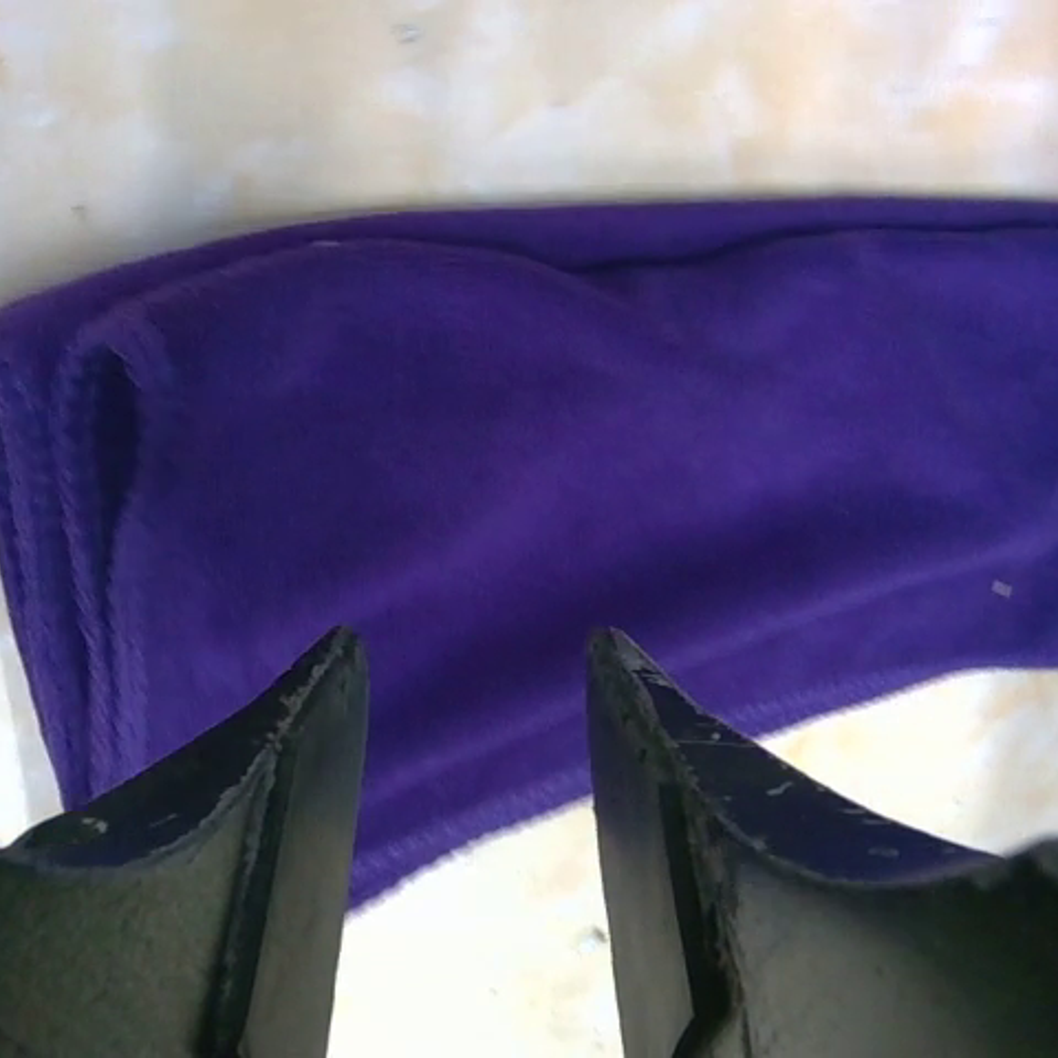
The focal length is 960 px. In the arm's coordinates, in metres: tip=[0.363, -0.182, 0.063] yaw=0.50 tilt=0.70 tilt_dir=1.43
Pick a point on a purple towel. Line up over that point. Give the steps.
Purple towel: at (799, 435)
Where the gripper would land: (382, 569)
Error right in the image ≈ 0.107 m
Error up in the image ≈ 0.014 m
Image right, in the arm's axes = (cos(yaw), sin(yaw)) = (cos(0.50), sin(0.50)) = (0.878, 0.479)
Image up, in the arm's axes = (-sin(yaw), cos(yaw)) = (-0.479, 0.878)
Move = error right · image right + error up · image up = 0.107 · (0.878, 0.479) + 0.014 · (-0.479, 0.878) = (0.087, 0.064) m
New position = tip + move = (0.363, -0.182) + (0.087, 0.064) = (0.450, -0.118) m
Distance to move = √(0.087² + 0.064²) = 0.108 m
Lined up before moving (within 0.02 m)? 0.108 ≥ 0.02, so no
